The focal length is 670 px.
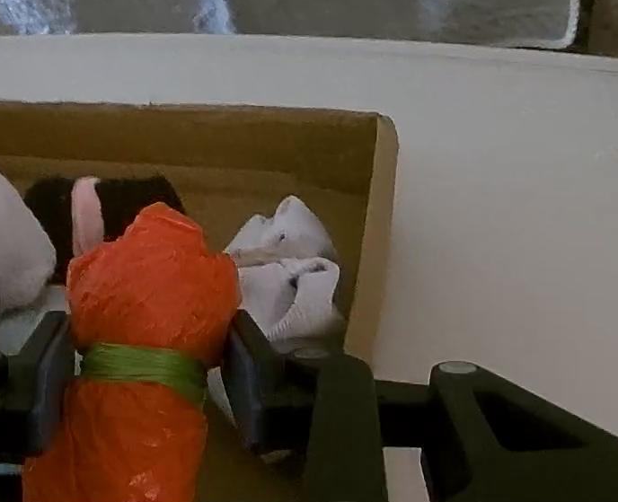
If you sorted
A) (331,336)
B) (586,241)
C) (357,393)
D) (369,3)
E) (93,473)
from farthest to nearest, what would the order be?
(369,3), (586,241), (331,336), (93,473), (357,393)

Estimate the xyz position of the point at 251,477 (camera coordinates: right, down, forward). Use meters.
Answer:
(-0.015, 0.071, 0.200)

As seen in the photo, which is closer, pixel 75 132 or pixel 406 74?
pixel 75 132

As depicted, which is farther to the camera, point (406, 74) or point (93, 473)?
point (406, 74)

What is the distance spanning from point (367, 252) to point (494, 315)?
75 millimetres

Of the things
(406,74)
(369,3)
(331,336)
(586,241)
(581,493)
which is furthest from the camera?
(369,3)

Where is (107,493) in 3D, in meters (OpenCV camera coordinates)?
(-0.034, 0.045, 0.112)

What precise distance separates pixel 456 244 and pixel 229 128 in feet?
0.355

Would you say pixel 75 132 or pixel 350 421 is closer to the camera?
pixel 350 421

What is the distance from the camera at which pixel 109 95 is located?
382mm

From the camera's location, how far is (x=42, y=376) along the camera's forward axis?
9.9 centimetres

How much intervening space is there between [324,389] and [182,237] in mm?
54

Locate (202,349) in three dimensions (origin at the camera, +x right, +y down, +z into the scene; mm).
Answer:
(-20, 19, 125)

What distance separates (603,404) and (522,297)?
5.7cm

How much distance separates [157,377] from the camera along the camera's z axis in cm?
11.9

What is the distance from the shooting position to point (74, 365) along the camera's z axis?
0.406 ft

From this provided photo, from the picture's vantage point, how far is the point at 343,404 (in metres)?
0.090

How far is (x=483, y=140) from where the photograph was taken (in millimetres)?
328

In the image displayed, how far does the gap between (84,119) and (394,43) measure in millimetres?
209

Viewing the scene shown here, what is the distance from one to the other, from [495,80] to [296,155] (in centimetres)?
15.5

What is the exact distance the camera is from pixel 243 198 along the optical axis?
0.960 ft

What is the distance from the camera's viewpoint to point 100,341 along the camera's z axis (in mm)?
122

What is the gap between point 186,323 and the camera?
12.3 cm
